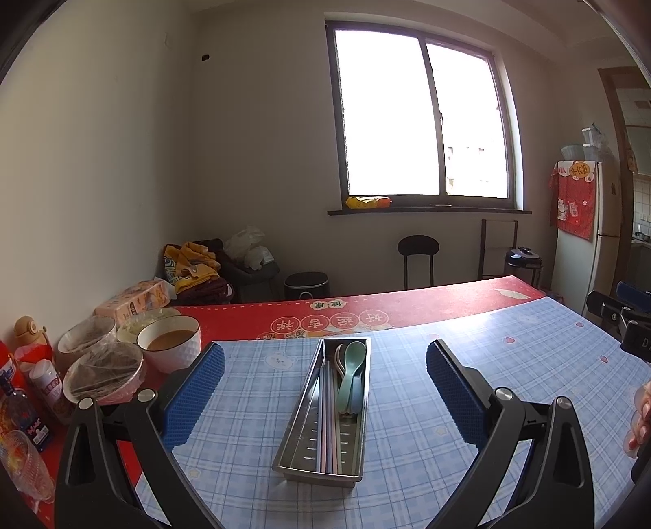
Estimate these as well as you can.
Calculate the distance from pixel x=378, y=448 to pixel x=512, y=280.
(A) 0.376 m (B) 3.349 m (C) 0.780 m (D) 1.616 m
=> (C)
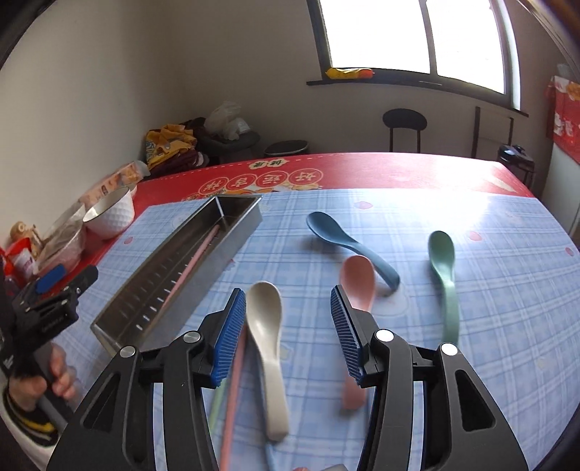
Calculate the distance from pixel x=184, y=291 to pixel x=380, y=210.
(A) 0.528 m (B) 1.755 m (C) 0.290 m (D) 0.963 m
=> (C)
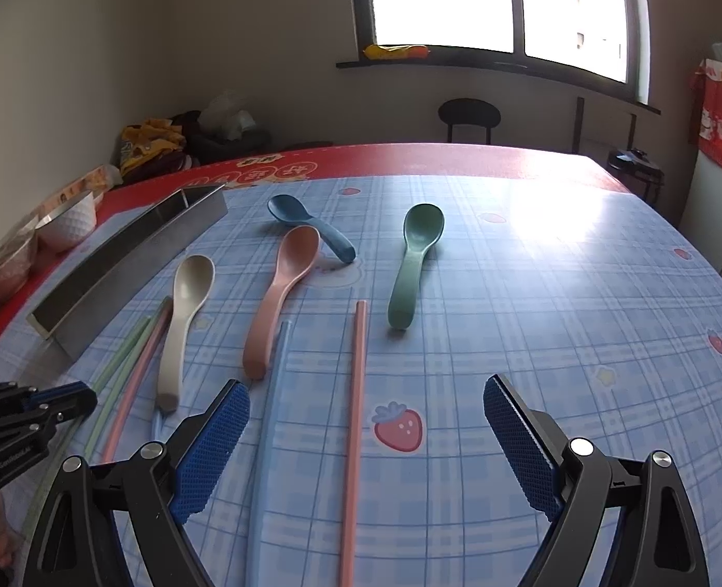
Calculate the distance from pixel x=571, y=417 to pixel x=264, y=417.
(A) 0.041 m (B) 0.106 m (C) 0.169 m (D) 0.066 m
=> (C)
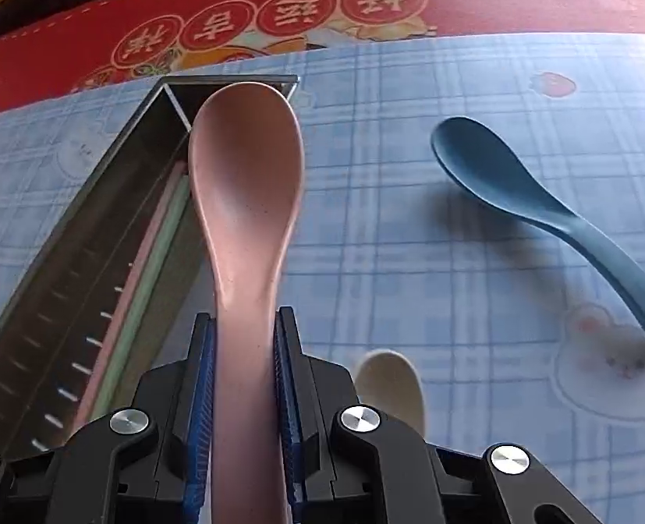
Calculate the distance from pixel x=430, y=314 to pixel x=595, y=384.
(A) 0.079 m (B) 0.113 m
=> (A)
